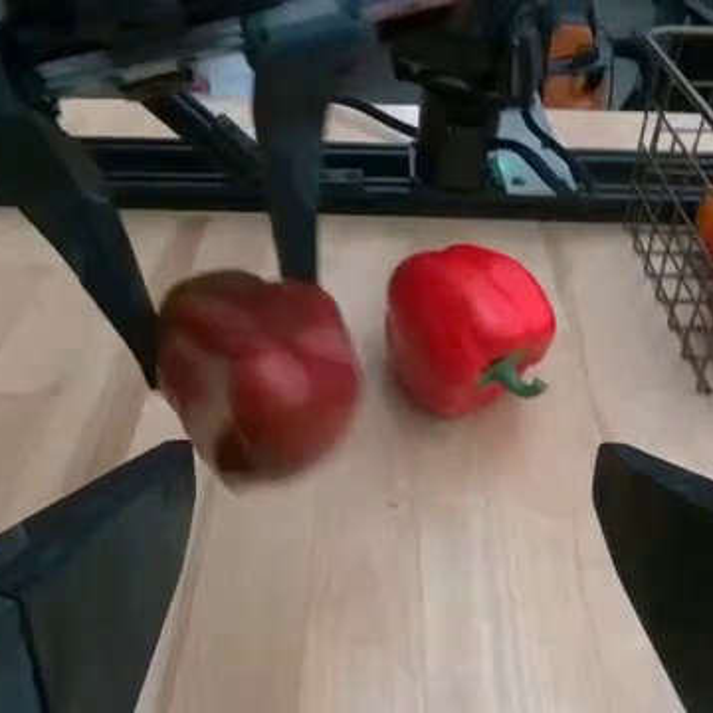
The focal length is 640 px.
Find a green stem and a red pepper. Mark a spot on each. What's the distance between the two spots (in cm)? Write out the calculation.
Green stem: pixel (504, 369), depth ≈ 29.7 cm
Red pepper: pixel (468, 304), depth ≈ 29.2 cm
Offset across the image ≈ 3.5 cm
Depth offset = 29.7 - 29.2 = 0.5 cm
Distance = √(offset across the image² + depth offset²) = √(3.5² + 0.5²) = 3.5 cm
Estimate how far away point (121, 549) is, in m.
0.077
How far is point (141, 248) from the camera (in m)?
0.434
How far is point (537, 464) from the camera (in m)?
0.308
